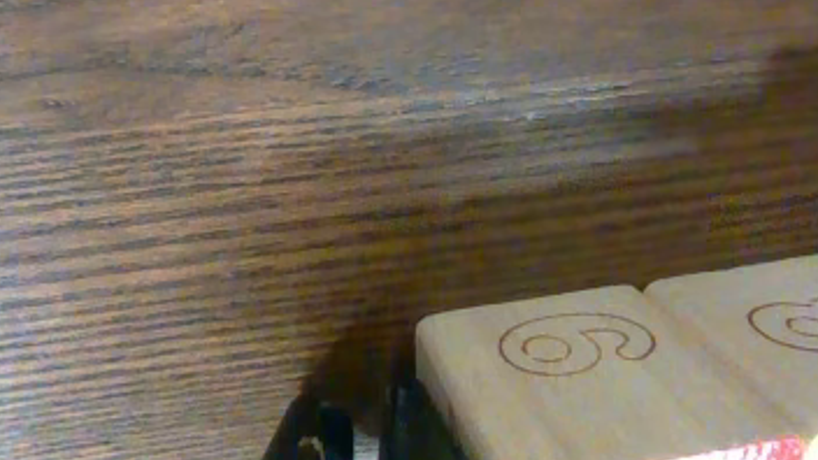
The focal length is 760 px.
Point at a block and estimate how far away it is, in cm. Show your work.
Location: (630, 454)
Edge pixels: (455, 437), (778, 431)
Size in pixels = √((778 − 455)² + (437 − 431)²) = 323 px
Physical size ≈ 3.1 cm
Distance = focal length × physical size ÷ size in pixels = 760 × 3.1 ÷ 323 = 7.3 cm
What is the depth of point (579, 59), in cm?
8.6
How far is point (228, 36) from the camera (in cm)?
8.0
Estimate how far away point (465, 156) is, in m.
0.088
